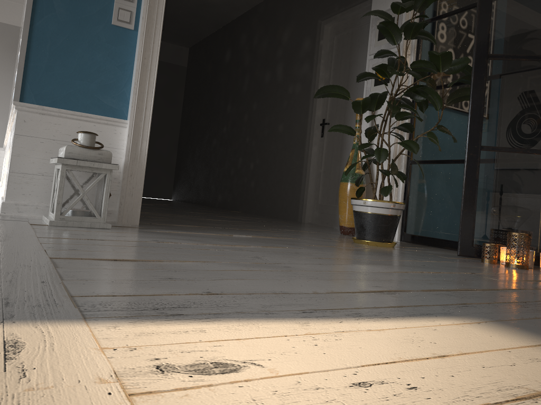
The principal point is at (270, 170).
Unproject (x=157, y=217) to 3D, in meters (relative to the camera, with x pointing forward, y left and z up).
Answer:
(3.61, 0.87, -0.36)

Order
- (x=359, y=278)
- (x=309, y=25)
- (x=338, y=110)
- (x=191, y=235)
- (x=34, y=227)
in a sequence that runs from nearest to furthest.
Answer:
(x=359, y=278) → (x=34, y=227) → (x=191, y=235) → (x=338, y=110) → (x=309, y=25)

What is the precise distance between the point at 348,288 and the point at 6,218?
1.79m

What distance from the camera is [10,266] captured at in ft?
3.82

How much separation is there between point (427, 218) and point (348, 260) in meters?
1.71

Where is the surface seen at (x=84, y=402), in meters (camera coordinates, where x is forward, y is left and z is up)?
(0.49, 0.20, -0.25)

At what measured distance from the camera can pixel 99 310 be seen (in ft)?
2.81

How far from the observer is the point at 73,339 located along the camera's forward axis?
682mm

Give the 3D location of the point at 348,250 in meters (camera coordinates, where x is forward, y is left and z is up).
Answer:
(2.49, -0.42, -0.43)

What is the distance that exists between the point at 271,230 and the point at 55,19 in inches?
76.7

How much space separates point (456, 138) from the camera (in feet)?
11.2

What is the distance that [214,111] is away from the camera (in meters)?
7.66

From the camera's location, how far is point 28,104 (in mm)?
2424

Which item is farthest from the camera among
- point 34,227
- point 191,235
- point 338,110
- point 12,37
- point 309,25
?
point 12,37

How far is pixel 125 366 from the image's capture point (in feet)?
1.99

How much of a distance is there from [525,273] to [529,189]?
0.60 meters

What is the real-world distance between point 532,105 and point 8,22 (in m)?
7.88

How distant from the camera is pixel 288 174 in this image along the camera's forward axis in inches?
216

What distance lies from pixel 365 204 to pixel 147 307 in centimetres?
224

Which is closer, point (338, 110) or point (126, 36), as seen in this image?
point (126, 36)

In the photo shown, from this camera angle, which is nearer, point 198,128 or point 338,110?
point 338,110

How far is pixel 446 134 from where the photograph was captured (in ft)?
11.4

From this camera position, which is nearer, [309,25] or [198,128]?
[309,25]
